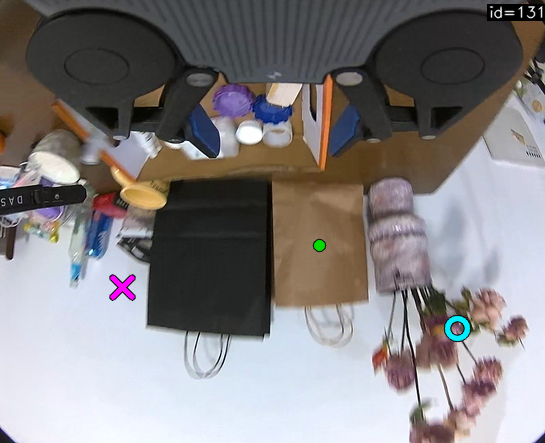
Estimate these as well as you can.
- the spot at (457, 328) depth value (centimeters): 31.1
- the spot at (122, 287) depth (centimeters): 59.9
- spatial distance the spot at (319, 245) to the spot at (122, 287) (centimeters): 54.2
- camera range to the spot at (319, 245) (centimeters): 52.9
